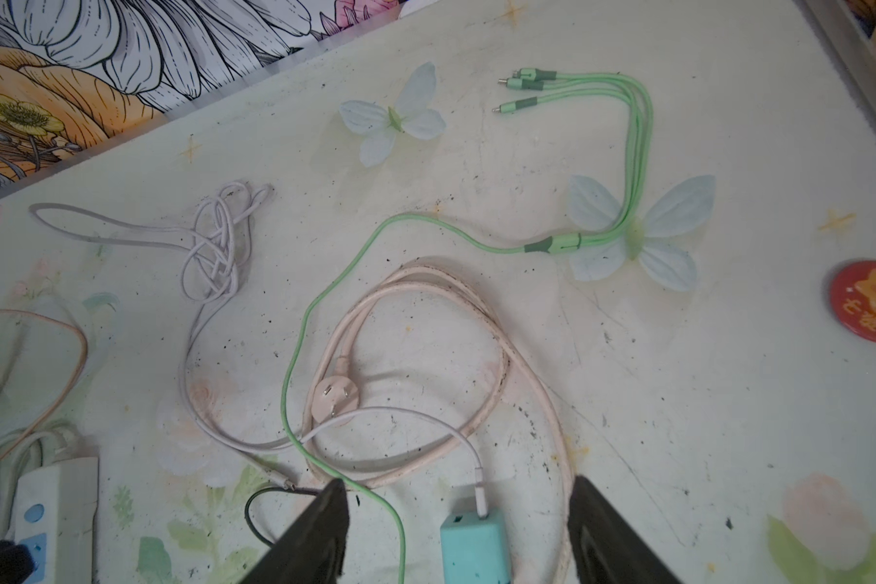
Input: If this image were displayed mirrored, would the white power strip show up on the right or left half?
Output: right
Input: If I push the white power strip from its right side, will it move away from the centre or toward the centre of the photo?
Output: away from the centre
